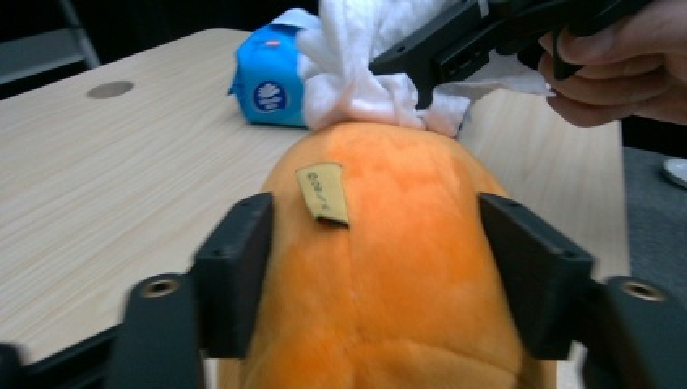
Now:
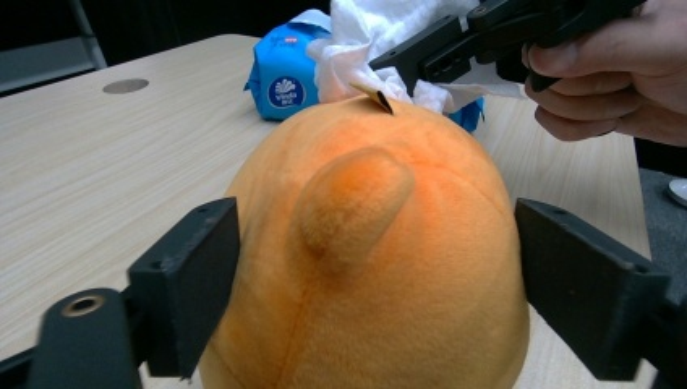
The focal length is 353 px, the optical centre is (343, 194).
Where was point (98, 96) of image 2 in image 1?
[83, 101]
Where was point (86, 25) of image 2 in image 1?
[72, 15]
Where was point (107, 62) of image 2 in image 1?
[98, 54]
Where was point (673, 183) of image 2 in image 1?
[669, 163]
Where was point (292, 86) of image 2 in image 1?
[275, 91]
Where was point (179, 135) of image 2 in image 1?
[164, 142]
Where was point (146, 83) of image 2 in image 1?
[131, 85]
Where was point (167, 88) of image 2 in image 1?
[153, 91]
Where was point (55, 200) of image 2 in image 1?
[42, 216]
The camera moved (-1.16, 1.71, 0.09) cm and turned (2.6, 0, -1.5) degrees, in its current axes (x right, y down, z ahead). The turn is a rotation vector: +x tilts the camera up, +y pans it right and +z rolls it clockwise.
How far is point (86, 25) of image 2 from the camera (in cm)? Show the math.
In image 1: (72, 15)
Lens distortion: small
Corrected for the turn = (72, 15) rotated by (-2.6, 0, 1.5) degrees = (82, 28)
Shift in x = 82 - 86 = -4 px, too small to triangulate
Estimated depth ~ 158.6 cm
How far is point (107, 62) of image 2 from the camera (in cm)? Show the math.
In image 1: (98, 54)
Lens distortion: small
Corrected for the turn = (98, 54) rotated by (-2.6, 0, 1.5) degrees = (106, 66)
Shift in y = 66 - 62 = 4 px, too small to triangulate
Estimated depth ~ 170.3 cm
